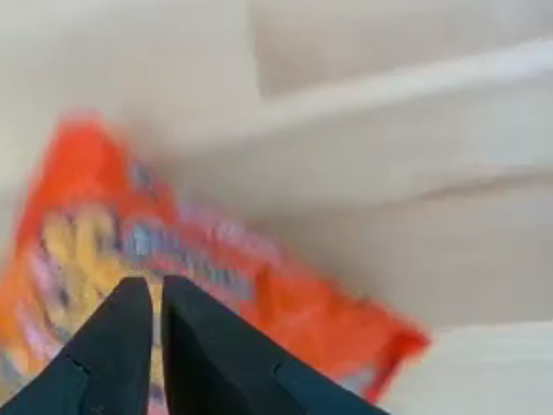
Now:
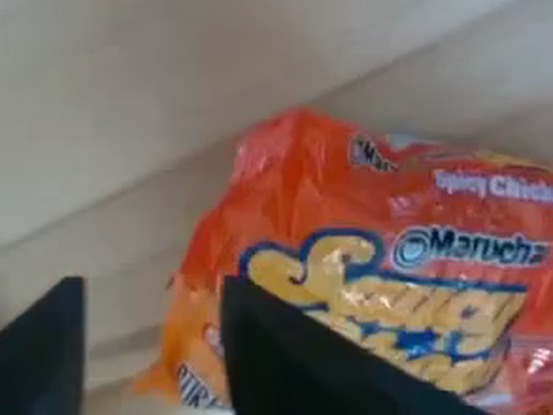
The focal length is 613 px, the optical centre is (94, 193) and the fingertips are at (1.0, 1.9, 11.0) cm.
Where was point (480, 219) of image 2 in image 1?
[197, 241]
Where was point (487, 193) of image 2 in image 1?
[211, 230]
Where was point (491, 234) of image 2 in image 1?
[203, 254]
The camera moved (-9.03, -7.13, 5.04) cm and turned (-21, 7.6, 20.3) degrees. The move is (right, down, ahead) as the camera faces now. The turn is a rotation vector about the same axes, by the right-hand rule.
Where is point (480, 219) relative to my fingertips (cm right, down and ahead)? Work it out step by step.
In image 1: (197, 241)
Lens distortion: small
Corrected for the turn = (197, 241) rotated by (21, -7.6, -20.3) degrees = (88, -10)
Shift in x = 88 - 480 = -392 px
Pixels from centre = 88 - 94 = -6 px
Depth = (focal length · move right - pixels from centre · move ahead) / shift = (613 · (-9.03) - (-6) · 5.04) / (-392) = (-5535.39 - (-30.24)) / (-392) = -5505.15 / (-392) = 14.0 cm
Right of the camera = (x - centre x) · depth / focal length = (480 - 94) · 14.0 / 613 = 8.8 cm
Down from the camera = (y - centre y) · depth / focal length = (219 - 193) · 14.0 / 613 = 0.6 cm
Offset = (right, down, depth) - fingertips = (8.8, 0.6, 14.0) - (1.0, 1.9, 11.0) = (7.8, -1.3, 3.0) cm
Would closing now pinch that exact spot? no
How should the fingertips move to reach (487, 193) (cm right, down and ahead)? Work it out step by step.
In image 1: (211, 230)
Lens distortion: small
Corrected for the turn = (211, 230) rotated by (21, -7.6, -20.3) degrees = (98, -26)
Shift in x = 98 - 487 = -389 px
Pixels from centre = 98 - 94 = 4 px
Depth = (focal length · move right - pixels from centre · move ahead) / shift = (613 · (-9.03) - 4 · 5.04) / (-389) = (-5535.39 - 20.16) / (-389) = -5555.55 / (-389) = 14.3 cm
Right of the camera = (x - centre x) · depth / focal length = (487 - 94) · 14.3 / 613 = 9.2 cm
Down from the camera = (y - centre y) · depth / focal length = (193 - 193) · 14.3 / 613 = 0.0 cm
Offset = (right, down, depth) - fingertips = (9.2, 0.0, 14.3) - (1.0, 1.9, 11.0) = (8.2, -1.9, 3.3) cm
Would closing now pinch that exact spot? no
